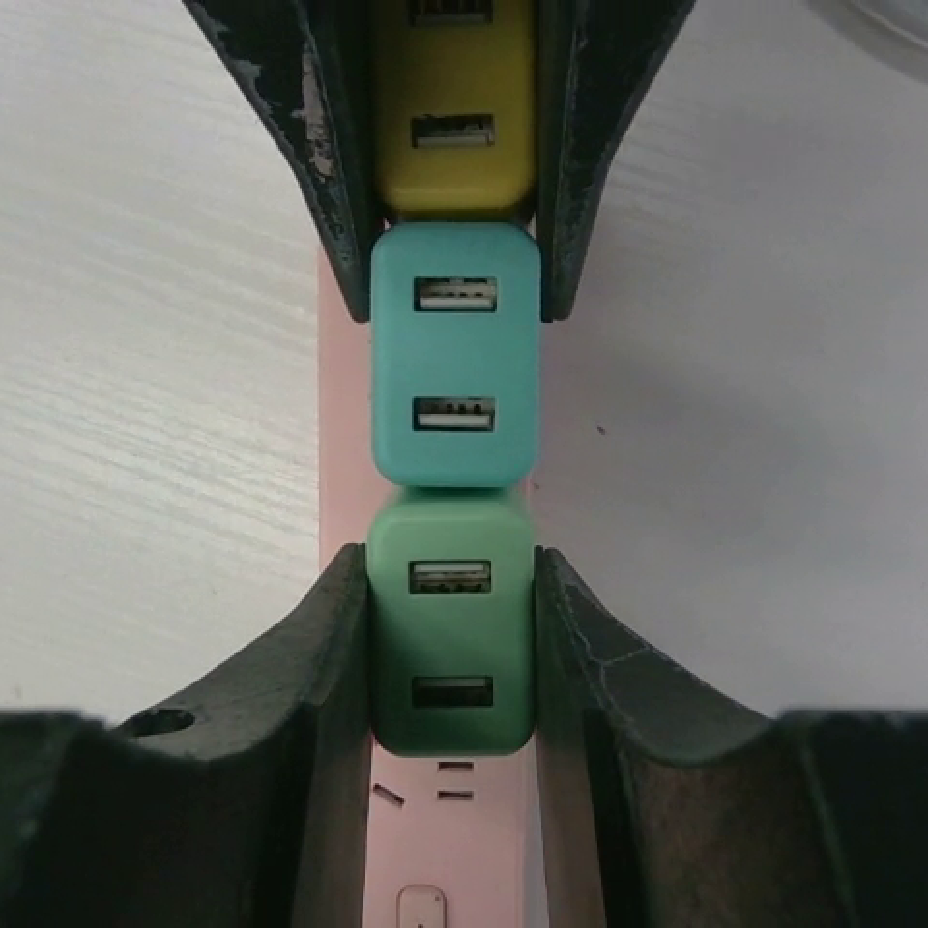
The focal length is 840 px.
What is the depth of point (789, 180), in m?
0.192
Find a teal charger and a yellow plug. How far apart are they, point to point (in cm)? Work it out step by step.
Teal charger: at (453, 269), depth ≈ 12.4 cm
Yellow plug: at (453, 53), depth ≈ 12.2 cm
Offset across the image ≈ 3.2 cm
Depth offset = 12.4 - 12.2 = 0.2 cm
Straight-line distance = sqrt(offset across the image^2 + depth offset^2) = sqrt(3.2^2 + 0.2^2) = 3.2 cm
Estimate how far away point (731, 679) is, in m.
0.205
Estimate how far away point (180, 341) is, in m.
0.203
